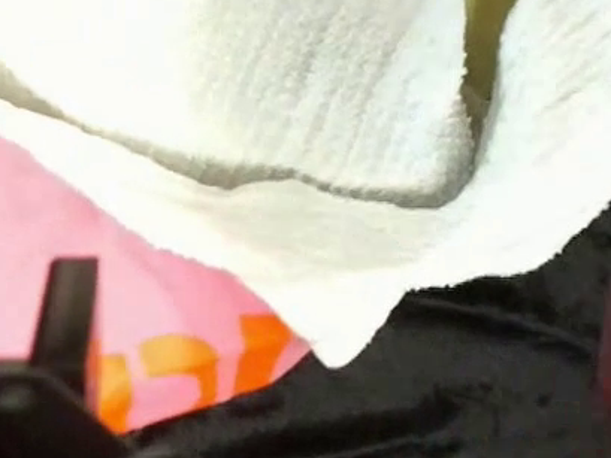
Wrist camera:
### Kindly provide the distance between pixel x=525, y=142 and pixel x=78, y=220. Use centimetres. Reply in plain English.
The distance separating pixel x=525, y=142 and pixel x=78, y=220 is roughly 15 centimeters.

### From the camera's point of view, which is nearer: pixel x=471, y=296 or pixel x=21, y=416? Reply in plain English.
Between pixel x=21, y=416 and pixel x=471, y=296, the nearer to the camera turns out to be pixel x=21, y=416.

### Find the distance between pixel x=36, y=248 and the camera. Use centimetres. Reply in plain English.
Measured from the camera, pixel x=36, y=248 is 37 centimeters away.

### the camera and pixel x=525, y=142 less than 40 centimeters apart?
yes

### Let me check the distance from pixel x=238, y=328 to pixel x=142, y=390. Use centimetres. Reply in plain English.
Straight-line distance, pixel x=238, y=328 to pixel x=142, y=390: 4 centimeters.

